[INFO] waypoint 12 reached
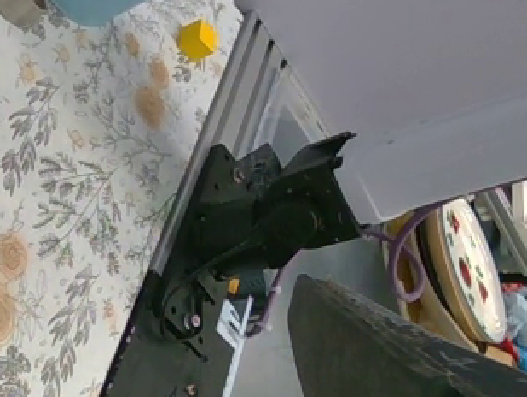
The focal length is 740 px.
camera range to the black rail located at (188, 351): 0.594 m
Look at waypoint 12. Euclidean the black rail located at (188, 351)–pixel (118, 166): 0.159 m
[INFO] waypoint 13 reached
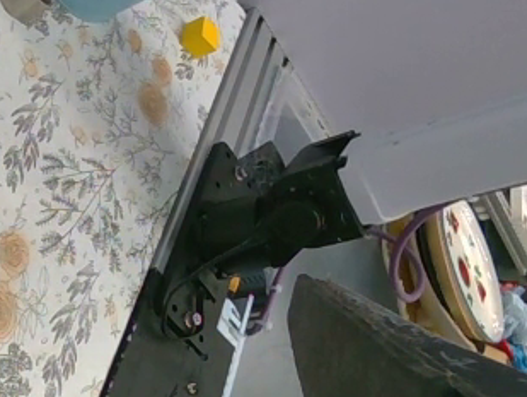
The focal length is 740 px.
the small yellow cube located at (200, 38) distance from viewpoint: 0.689 m
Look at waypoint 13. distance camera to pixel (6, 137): 0.473 m
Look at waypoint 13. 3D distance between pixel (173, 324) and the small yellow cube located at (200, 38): 0.272 m
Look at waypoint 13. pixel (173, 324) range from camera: 0.573 m
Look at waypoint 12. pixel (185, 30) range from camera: 0.700 m
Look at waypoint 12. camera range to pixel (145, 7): 0.664 m
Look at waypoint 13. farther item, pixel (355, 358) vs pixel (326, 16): pixel (326, 16)
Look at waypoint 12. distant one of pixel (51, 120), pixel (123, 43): pixel (123, 43)
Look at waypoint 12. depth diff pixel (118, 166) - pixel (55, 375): 0.108 m
